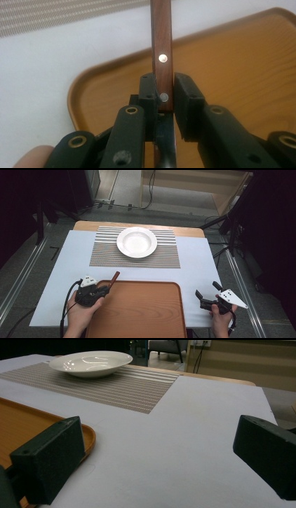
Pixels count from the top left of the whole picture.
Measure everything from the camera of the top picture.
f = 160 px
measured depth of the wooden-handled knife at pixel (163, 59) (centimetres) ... 10.2
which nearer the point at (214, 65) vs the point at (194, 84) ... point at (194, 84)
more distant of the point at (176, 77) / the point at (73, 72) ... point at (73, 72)
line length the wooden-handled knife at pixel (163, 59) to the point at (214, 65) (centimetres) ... 12.3
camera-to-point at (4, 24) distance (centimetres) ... 16.8
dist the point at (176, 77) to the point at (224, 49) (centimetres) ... 15.3
